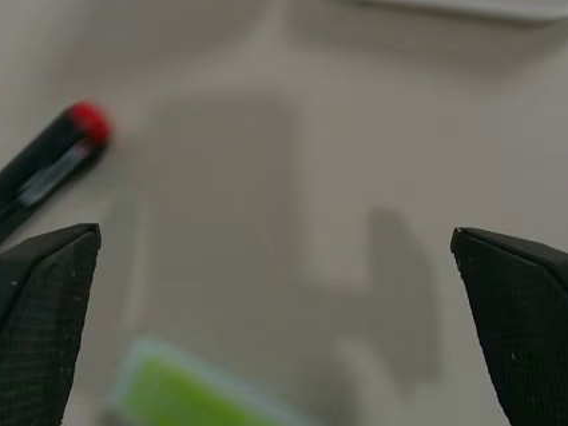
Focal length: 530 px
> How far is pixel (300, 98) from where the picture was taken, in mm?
roughly 175 mm
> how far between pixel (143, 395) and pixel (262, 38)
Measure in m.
roughly 0.126 m
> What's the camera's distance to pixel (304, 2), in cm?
roughly 18.7 cm
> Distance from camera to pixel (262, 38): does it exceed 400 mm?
no
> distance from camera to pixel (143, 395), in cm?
roughly 14.9 cm
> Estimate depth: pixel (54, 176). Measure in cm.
roughly 19.3 cm
